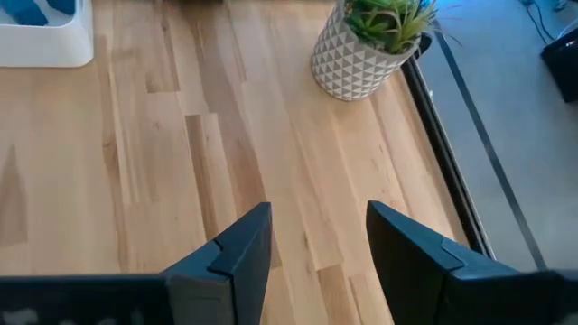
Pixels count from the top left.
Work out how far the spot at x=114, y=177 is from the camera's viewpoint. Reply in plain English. Measured from the camera, the spot at x=114, y=177 is 359 mm away.
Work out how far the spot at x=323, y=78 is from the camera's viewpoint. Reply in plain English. Measured from the camera, the spot at x=323, y=78 is 475 mm away.
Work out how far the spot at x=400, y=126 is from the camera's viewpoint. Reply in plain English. Measured from the camera, the spot at x=400, y=126 is 523 mm away.
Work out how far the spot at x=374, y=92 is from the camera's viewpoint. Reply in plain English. Measured from the camera, the spot at x=374, y=92 is 530 mm away.
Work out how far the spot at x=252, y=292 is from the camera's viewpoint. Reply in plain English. Measured from the camera, the spot at x=252, y=292 is 76 mm away.
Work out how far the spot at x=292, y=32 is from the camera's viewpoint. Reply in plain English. Measured from the camera, the spot at x=292, y=32 is 515 mm away.
